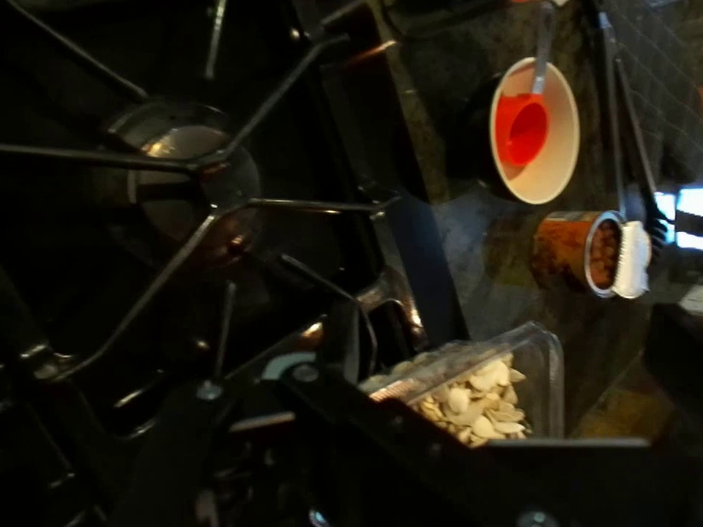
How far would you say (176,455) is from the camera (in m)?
0.093

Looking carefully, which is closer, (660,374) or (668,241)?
(660,374)

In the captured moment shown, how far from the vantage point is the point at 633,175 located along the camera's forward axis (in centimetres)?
57.7

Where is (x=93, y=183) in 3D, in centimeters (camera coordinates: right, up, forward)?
(-13.4, 4.2, 29.4)

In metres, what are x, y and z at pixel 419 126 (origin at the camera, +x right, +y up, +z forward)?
(0.055, 0.109, 0.424)

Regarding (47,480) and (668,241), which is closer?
(47,480)

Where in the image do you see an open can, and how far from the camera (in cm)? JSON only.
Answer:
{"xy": [562, 249], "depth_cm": 49.1}

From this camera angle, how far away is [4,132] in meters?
0.278

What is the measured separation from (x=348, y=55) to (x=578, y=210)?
305mm

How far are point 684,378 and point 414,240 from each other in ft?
0.978

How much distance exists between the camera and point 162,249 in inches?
12.25

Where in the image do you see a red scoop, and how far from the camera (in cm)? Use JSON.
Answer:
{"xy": [526, 132], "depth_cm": 43.2}

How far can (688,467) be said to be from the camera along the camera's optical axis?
0.082m

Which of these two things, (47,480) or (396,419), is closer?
(396,419)

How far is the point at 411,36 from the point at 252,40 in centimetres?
13.0

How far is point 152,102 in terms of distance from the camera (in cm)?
31.1

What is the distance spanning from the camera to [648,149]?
58.6cm

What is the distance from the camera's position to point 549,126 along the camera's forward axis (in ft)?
1.431

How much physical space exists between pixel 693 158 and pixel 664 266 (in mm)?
155

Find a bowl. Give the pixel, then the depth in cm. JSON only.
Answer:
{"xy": [563, 143], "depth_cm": 44.0}
